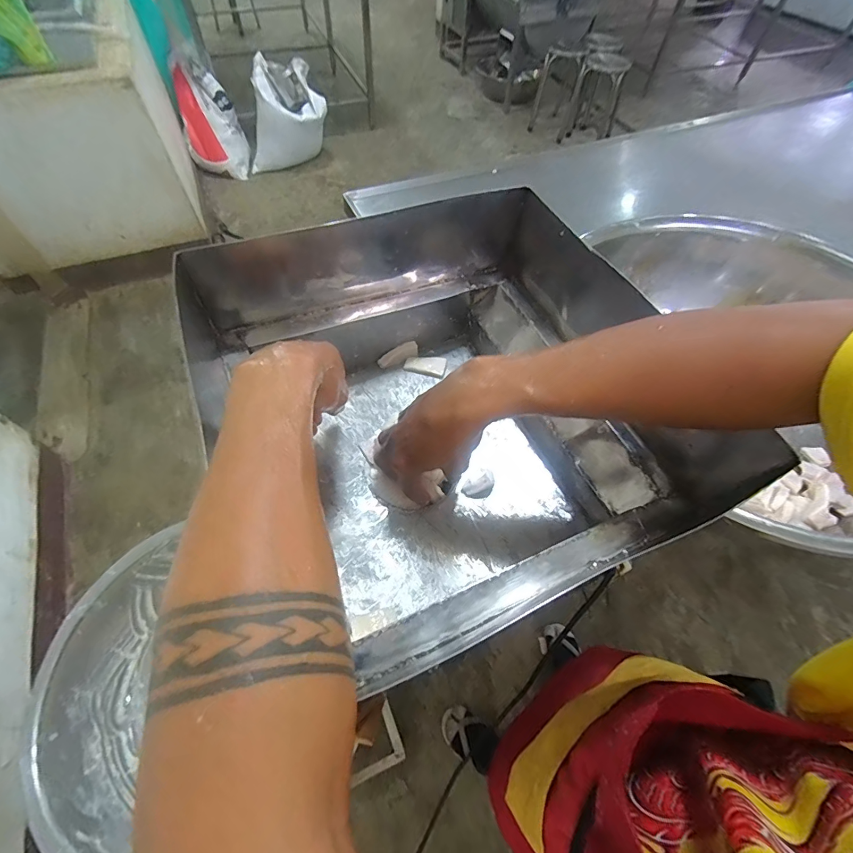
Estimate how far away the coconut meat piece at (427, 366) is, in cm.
52.7
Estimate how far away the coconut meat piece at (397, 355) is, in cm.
52.6
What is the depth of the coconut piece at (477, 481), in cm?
44.6
